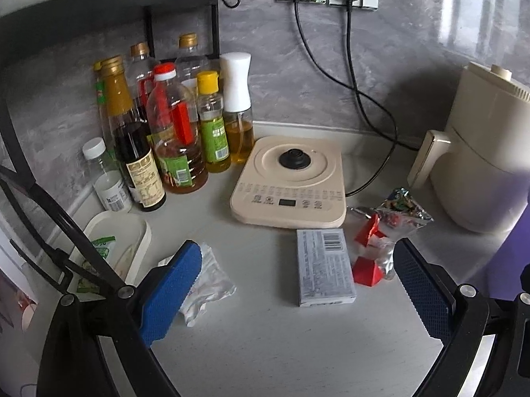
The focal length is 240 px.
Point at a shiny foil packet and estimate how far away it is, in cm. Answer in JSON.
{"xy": [404, 211], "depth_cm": 32.5}
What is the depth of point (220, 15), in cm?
36.7
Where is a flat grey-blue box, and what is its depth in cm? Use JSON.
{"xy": [325, 267], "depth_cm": 27.2}
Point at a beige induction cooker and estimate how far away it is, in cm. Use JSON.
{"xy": [290, 181], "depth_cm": 38.9}
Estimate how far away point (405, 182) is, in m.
0.442
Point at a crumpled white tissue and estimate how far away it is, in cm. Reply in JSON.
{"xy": [208, 283], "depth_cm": 26.1}
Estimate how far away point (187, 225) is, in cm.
33.8
